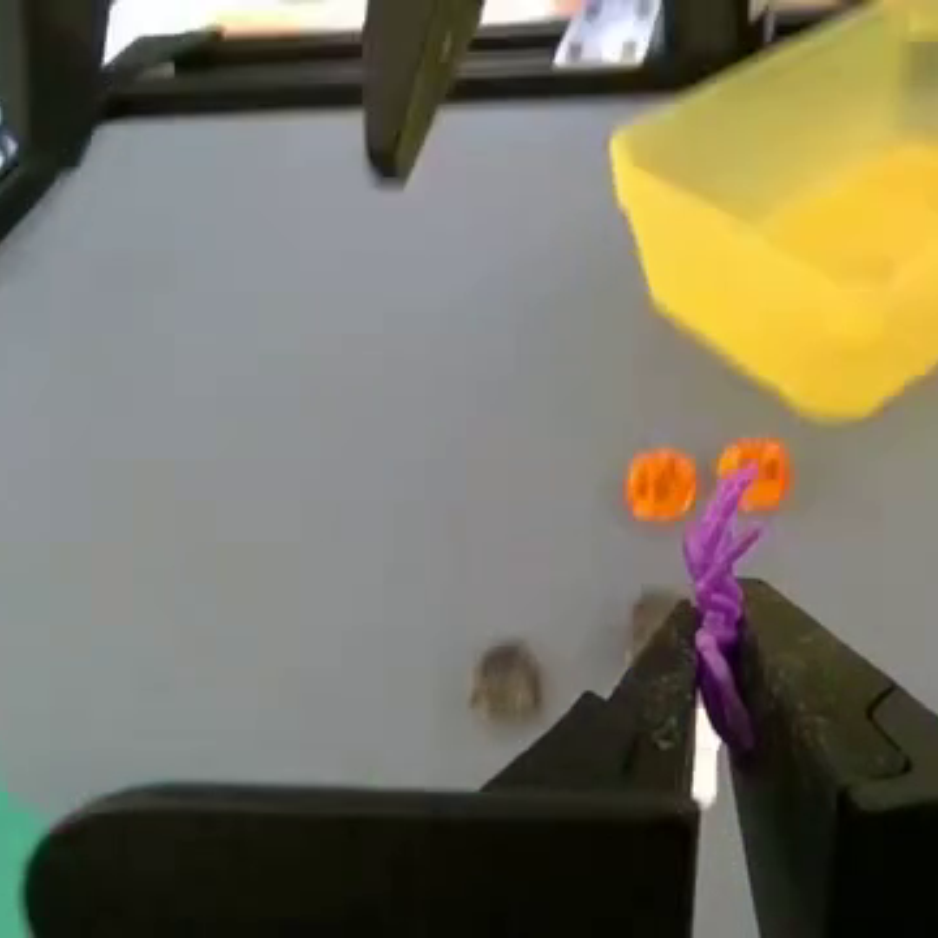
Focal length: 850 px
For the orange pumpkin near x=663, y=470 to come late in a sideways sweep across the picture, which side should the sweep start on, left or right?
left
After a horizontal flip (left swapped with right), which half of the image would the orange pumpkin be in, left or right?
left
